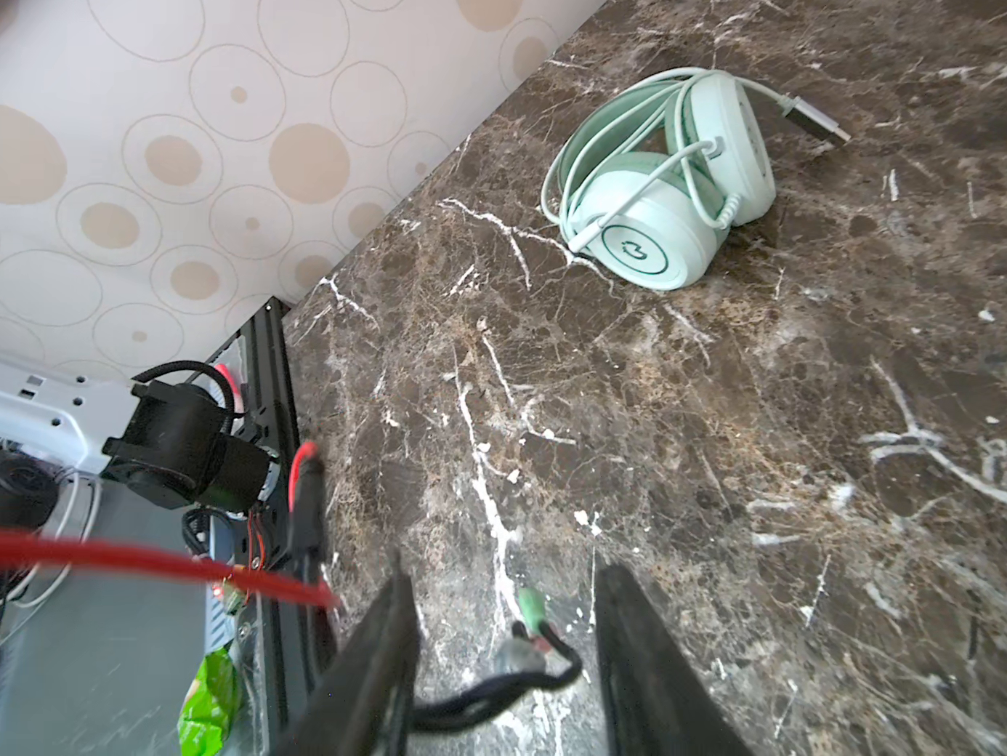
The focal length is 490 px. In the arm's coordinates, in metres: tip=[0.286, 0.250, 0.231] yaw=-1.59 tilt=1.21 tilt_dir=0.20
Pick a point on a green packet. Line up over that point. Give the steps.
Green packet: at (215, 690)
Where the gripper would land: (724, 682)
Error right in the image ≈ -0.370 m
Error up in the image ≈ 0.009 m
Image right, in the arm's axes = (cos(yaw), sin(yaw)) = (cos(-1.59), sin(-1.59)) = (-0.019, -1.000)
Image up, in the arm's axes = (-sin(yaw), cos(yaw)) = (1.000, -0.019)
Move = error right · image right + error up · image up = -0.370 · (-0.019, -1.000) + 0.009 · (1.000, -0.019) = (0.016, 0.370) m
Goal = tip + move = (0.286, 0.250) + (0.016, 0.370) = (0.302, 0.620) m
Length of the move = √(0.016² + 0.370²) = 0.370 m
Already lined up (within 0.02 m)? 0.370 ≥ 0.02, so no
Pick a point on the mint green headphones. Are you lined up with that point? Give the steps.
Mint green headphones: at (651, 208)
Where the gripper would land: (724, 682)
Error right in the image ≈ 0.034 m (as if seen from straight overhead; perspective puts the point's pixel left of the landing spot)
Error up in the image ≈ 0.222 m
Image right, in the arm's axes = (cos(yaw), sin(yaw)) = (cos(-1.59), sin(-1.59)) = (-0.019, -1.000)
Image up, in the arm's axes = (-sin(yaw), cos(yaw)) = (1.000, -0.019)
Move = error right · image right + error up · image up = 0.034 · (-0.019, -1.000) + 0.222 · (1.000, -0.019) = (0.221, -0.038) m
Goal = tip + move = (0.286, 0.250) + (0.221, -0.038) = (0.507, 0.212) m
Length of the move = √(0.221² + (-0.038)²) = 0.224 m
Lined up (within 0.02 m)? 0.224 ≥ 0.02, so no
